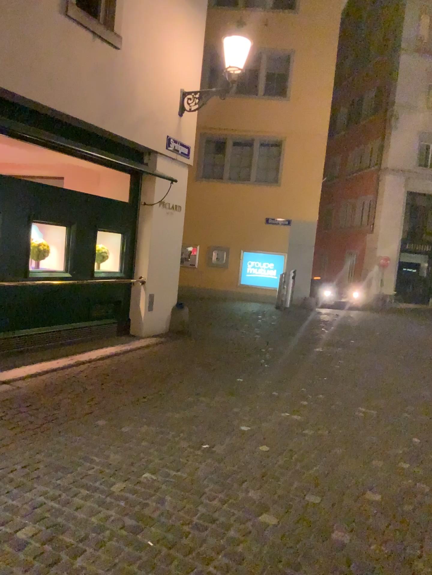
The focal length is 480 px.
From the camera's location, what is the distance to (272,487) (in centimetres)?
313

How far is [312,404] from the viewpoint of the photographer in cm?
485

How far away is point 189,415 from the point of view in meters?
4.39

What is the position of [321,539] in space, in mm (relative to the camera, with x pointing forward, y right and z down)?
(2629, 586, 1419)

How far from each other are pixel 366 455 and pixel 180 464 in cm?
151

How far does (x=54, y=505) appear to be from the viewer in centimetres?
275

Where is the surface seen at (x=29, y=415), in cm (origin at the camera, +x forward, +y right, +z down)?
(413, -161, 116)

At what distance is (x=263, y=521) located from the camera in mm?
2736

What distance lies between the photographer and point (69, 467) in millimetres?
3225

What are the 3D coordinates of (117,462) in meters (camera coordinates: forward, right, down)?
(3.33, -0.68, 1.27)

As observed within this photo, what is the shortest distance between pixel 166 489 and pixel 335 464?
1.33 m

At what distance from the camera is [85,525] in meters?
2.56

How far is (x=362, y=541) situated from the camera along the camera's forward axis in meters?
2.65

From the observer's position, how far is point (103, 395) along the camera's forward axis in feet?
15.9
